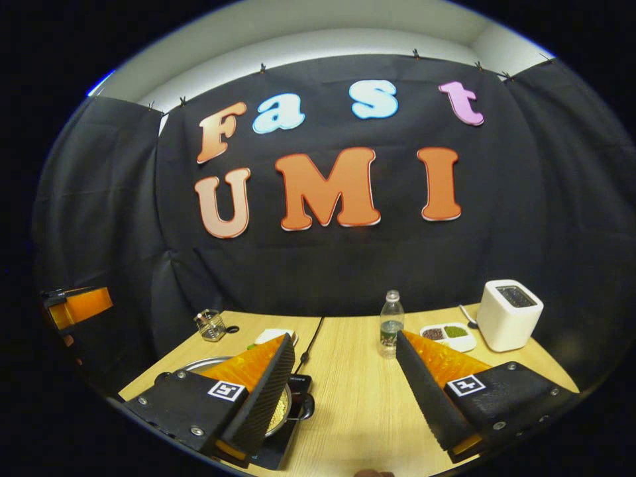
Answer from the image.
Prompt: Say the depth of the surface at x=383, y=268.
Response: The depth of the surface at x=383, y=268 is 0.709 m.

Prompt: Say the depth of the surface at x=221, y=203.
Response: The depth of the surface at x=221, y=203 is 0.788 m.

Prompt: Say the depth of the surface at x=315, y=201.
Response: The depth of the surface at x=315, y=201 is 0.718 m.

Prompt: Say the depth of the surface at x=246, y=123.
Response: The depth of the surface at x=246, y=123 is 0.723 m.

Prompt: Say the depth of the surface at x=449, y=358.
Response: The depth of the surface at x=449, y=358 is 0.085 m.

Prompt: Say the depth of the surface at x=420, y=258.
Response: The depth of the surface at x=420, y=258 is 0.682 m.

